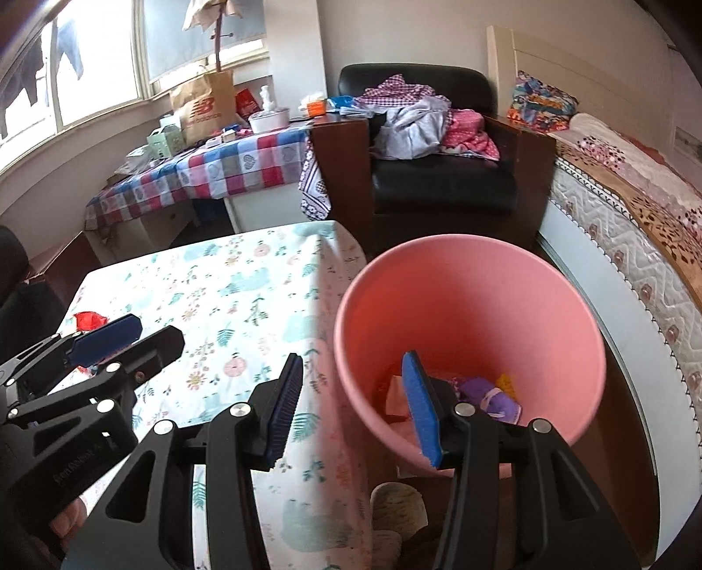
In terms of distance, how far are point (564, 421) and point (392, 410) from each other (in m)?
0.198

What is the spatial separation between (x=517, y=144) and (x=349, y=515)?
1.092 m

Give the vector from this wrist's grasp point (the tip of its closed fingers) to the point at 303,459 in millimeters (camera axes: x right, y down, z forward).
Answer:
(-33, 75, 19)

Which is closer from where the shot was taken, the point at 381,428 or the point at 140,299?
the point at 381,428

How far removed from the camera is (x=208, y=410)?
0.186 m

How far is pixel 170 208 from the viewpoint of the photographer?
122.2cm

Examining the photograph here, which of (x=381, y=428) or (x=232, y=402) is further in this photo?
(x=232, y=402)

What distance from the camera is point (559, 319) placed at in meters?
0.206

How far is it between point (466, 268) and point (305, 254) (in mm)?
183

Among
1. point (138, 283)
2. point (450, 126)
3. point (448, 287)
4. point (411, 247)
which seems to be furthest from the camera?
point (450, 126)

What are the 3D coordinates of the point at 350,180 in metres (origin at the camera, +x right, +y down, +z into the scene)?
(-0.007, -0.367, 0.865)

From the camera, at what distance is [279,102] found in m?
1.163

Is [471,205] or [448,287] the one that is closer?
[448,287]

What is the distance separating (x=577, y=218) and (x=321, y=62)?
137.8 cm

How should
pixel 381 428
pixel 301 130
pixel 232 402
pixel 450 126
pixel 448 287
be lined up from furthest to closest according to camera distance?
pixel 450 126 > pixel 301 130 > pixel 448 287 > pixel 232 402 > pixel 381 428

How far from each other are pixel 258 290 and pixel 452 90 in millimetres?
1374

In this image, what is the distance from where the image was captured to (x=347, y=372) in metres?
0.163

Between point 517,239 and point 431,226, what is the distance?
41.4cm

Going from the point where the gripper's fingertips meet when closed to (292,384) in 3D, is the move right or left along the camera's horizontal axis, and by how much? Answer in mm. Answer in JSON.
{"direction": "left", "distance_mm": 25}

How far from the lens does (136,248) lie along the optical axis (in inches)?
43.48

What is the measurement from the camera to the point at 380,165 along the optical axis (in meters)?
0.878

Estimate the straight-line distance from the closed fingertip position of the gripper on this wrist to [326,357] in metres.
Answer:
0.091

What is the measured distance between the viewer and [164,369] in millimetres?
217

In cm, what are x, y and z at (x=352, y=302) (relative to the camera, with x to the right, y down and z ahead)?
(0.0, 1.1, 21.0)

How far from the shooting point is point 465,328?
0.993ft

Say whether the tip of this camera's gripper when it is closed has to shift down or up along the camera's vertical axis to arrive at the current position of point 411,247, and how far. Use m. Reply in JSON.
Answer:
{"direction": "up", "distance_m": 0.076}

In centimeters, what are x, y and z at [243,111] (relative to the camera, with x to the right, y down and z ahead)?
(-62.4, -101.5, 121.1)
